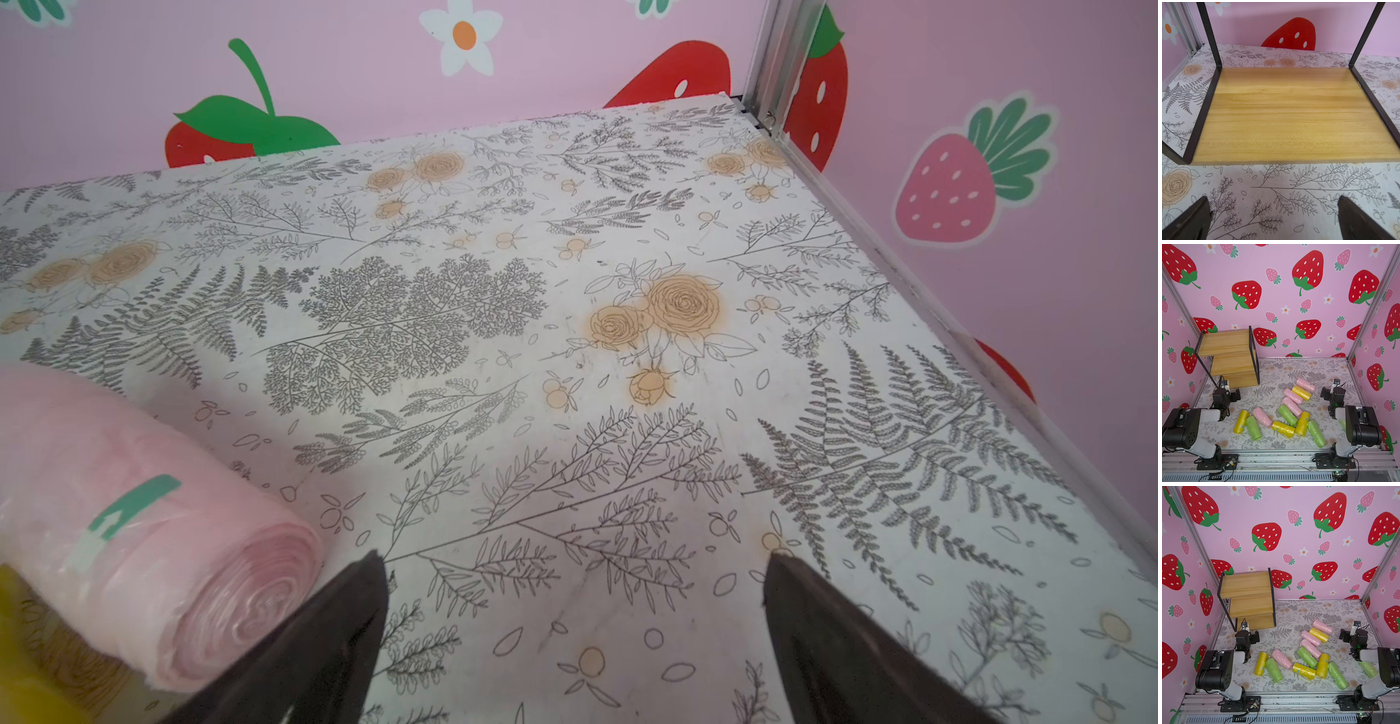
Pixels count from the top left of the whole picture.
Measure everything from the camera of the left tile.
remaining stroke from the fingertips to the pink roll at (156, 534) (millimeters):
25
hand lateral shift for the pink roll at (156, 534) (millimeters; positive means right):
-128
